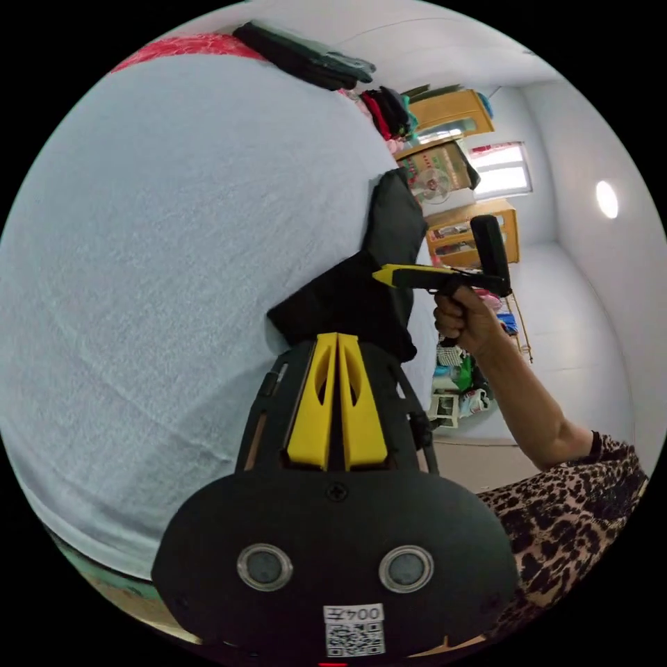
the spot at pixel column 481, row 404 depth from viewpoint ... 1.82 m
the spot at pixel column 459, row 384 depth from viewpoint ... 1.94 m
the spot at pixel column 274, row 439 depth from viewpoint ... 0.07 m
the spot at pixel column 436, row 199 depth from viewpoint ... 2.19 m
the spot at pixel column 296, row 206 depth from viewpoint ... 0.24 m
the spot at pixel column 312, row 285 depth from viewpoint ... 0.25 m
